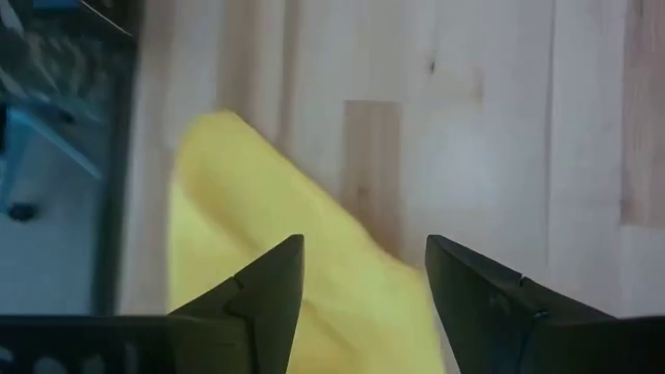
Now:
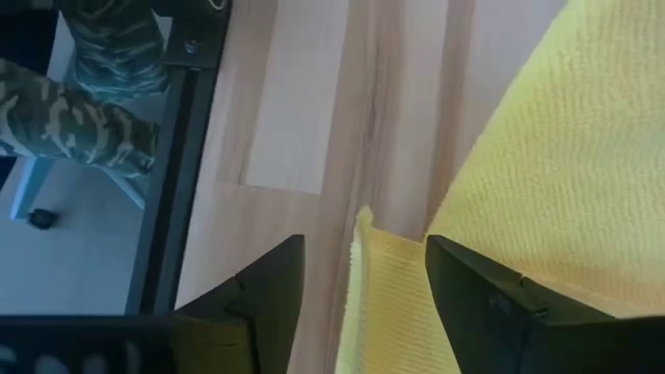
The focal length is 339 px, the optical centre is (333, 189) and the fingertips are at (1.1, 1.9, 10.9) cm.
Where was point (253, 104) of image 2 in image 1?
[161, 92]
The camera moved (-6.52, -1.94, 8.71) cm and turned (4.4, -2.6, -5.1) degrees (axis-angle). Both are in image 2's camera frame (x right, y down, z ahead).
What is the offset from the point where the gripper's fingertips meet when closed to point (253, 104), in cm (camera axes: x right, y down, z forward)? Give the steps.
In image 1: (161, 92)
Lens distortion: small
Corrected for the turn = (161, 92) rotated by (-4.4, 2.6, 5.1) degrees = (191, 108)
Disparity in x = 191 − 253 = -62 px
Pixels from centre = 191 − 333 = -142 px
Depth = (focal length × move right − pixels from centre × move ahead) ÷ disparity = (339 × (-6.52) − (-142) × 8.71) ÷ (-62) = (-2210.28 − (-1236.82)) ÷ (-62) = -973.46 ÷ (-62) = 15.7 cm
Right of the camera = (x − centre x) × depth ÷ focal length = (253 − 333) × 15.7 ÷ 339 = -3.7 cm
Down from the camera = (y − centre y) × depth ÷ focal length = (104 − 189) × 15.7 ÷ 339 = -3.9 cm
Offset = (right, down, depth) − fingertips = (-3.7, -3.9, 15.7) − (1.1, 1.9, 10.9) = (-4.8, -5.8, 4.8) cm
Between the fingers? no
